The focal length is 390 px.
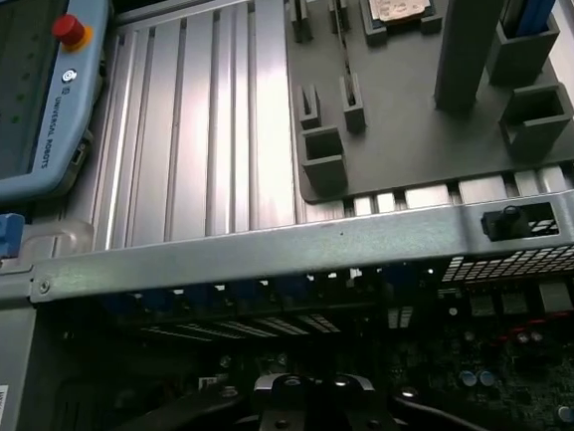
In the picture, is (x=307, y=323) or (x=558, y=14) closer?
(x=307, y=323)

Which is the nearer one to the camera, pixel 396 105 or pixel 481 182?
pixel 481 182

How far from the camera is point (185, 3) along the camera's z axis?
46.3 centimetres

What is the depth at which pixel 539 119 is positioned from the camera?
0.26m

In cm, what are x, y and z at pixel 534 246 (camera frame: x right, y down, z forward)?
(7.3, 0.9, 11.4)

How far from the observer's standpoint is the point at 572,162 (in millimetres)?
286

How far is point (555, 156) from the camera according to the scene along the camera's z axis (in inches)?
11.29

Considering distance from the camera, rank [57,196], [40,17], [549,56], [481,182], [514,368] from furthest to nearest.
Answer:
[40,17] > [57,196] > [549,56] > [481,182] > [514,368]

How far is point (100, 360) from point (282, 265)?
0.11 metres

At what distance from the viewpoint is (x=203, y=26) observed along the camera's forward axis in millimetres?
440

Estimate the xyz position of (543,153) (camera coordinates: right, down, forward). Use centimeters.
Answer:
(19.0, -4.6, 28.8)

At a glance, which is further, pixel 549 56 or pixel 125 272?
pixel 549 56

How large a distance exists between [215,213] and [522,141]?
0.803ft

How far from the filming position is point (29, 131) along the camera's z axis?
0.39 meters

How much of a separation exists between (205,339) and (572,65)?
0.35m

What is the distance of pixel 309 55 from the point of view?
0.38 m

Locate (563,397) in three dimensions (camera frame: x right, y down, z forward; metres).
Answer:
(0.158, 0.104, 0.218)

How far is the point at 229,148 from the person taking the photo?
0.36 metres

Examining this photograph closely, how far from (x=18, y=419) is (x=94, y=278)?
0.06 meters

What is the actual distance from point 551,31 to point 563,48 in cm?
5.5

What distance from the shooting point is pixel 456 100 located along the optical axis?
0.32 m

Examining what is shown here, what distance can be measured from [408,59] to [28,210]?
40.0cm

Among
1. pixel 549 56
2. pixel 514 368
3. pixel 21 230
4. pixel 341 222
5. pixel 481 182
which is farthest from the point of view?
pixel 549 56
